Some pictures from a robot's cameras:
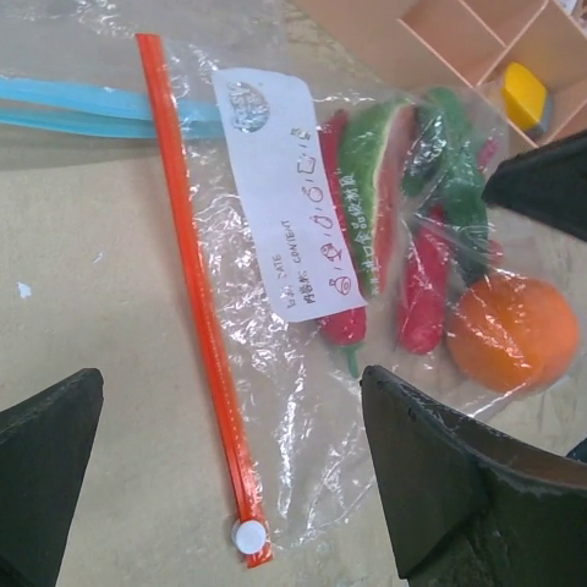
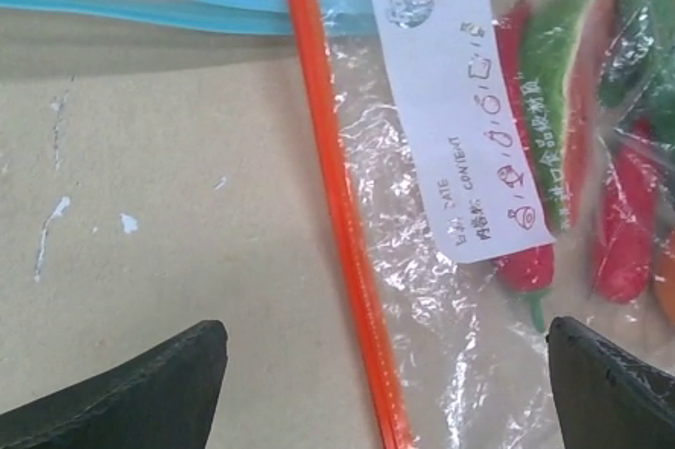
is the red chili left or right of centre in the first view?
right
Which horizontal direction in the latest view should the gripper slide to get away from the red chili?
left
